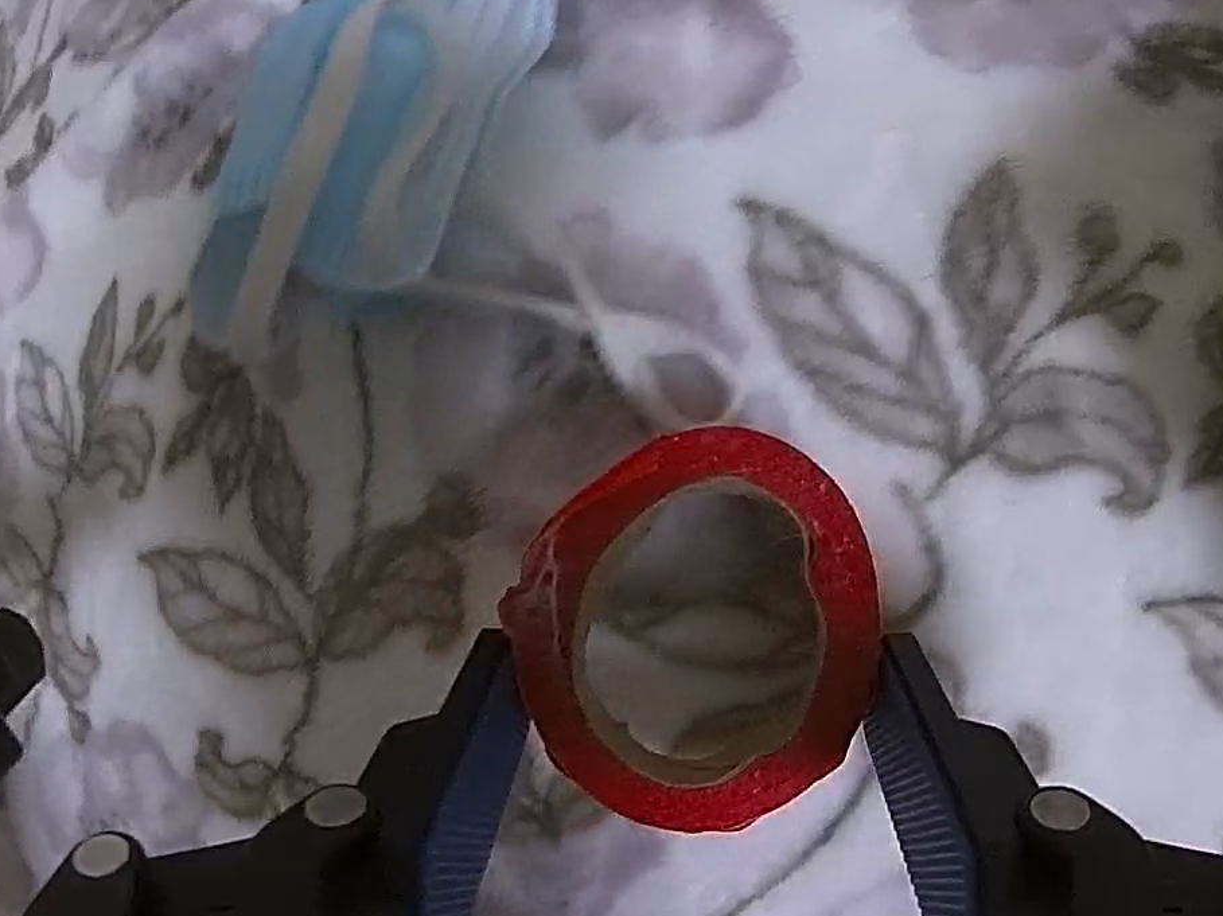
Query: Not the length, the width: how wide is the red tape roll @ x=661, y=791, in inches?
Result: 2.1
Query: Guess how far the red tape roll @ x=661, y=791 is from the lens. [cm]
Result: 11.0
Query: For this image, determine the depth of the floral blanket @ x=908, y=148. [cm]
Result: 14.1
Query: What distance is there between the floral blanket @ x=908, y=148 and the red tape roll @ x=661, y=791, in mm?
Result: 116
